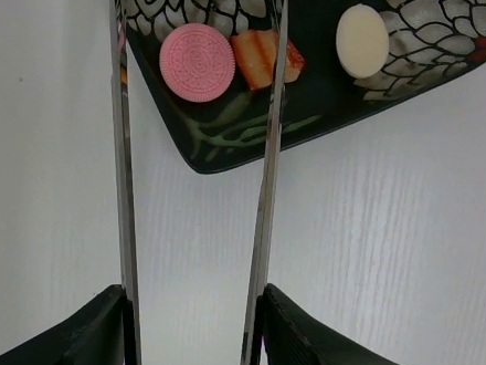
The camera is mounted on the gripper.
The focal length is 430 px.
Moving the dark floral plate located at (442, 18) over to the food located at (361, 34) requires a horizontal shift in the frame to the left.
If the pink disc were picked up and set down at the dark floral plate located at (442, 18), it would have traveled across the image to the right.
